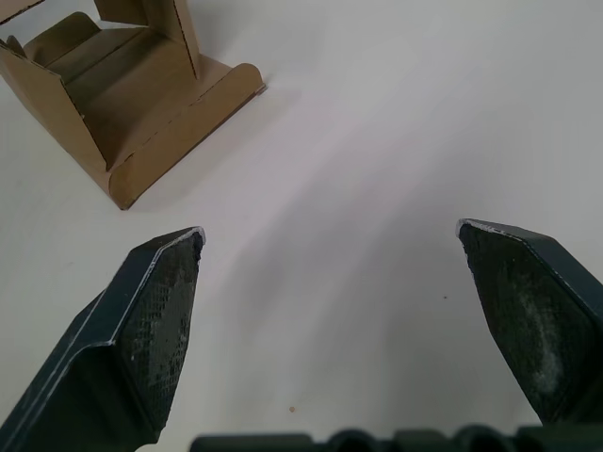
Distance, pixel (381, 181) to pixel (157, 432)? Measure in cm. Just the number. 12.7
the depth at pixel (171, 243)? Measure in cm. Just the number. 7.8
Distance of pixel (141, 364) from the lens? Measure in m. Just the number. 0.063
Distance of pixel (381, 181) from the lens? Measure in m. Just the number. 0.163
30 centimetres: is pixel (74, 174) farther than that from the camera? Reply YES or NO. NO
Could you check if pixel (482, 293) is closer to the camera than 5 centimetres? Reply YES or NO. NO
